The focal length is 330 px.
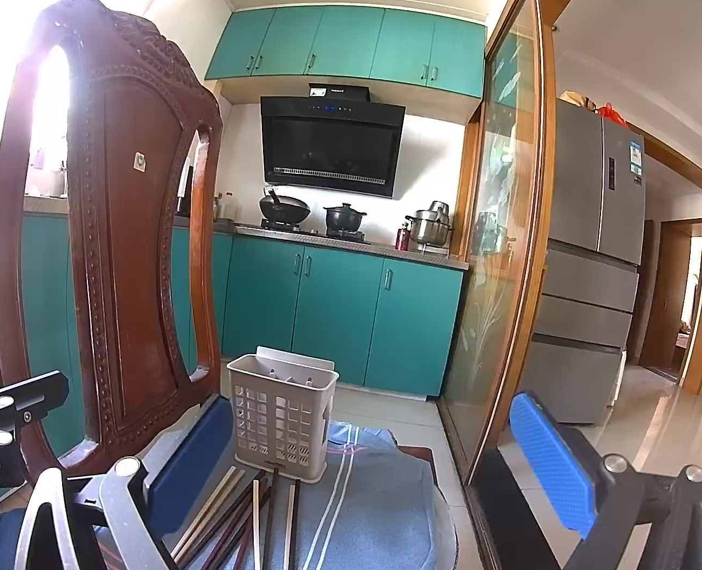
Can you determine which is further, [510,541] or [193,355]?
[193,355]

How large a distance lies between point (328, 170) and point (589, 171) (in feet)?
5.301

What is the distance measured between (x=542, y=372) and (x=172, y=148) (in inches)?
70.25

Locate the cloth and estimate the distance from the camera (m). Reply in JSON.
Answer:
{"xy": [368, 534], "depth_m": 0.314}

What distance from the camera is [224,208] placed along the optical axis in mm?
2281

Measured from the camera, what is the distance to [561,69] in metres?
1.644

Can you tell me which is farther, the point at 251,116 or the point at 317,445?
the point at 251,116

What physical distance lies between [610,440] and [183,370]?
207.4 centimetres

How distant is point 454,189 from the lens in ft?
7.085

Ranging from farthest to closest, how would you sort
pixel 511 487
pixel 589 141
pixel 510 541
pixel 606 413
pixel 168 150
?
pixel 606 413
pixel 589 141
pixel 511 487
pixel 510 541
pixel 168 150

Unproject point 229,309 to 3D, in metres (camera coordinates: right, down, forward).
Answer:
(-0.701, 0.135, 1.823)

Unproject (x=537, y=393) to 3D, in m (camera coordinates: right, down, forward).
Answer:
(0.982, 0.570, 1.501)

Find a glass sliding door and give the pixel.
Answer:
(503, 252)

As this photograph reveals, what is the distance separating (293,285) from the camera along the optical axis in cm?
177.8

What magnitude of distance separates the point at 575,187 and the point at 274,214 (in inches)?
67.43

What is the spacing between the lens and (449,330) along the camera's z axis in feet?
5.593

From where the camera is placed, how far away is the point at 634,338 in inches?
118.82

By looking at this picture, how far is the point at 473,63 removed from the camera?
1.642 metres

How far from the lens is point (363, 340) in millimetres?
1758
